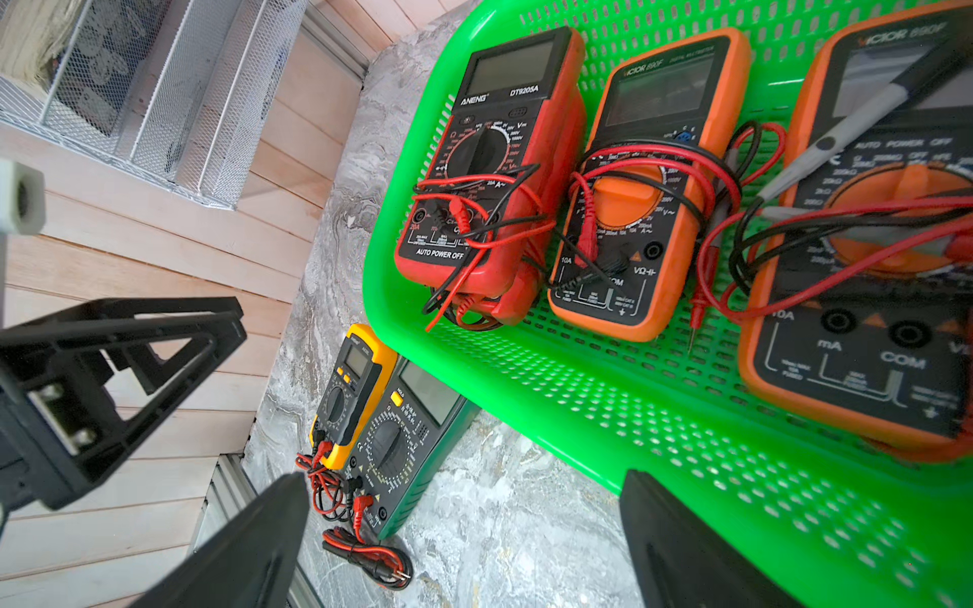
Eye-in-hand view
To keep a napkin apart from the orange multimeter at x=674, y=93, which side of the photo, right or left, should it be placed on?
Left
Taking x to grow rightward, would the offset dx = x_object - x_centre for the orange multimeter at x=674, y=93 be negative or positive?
Positive
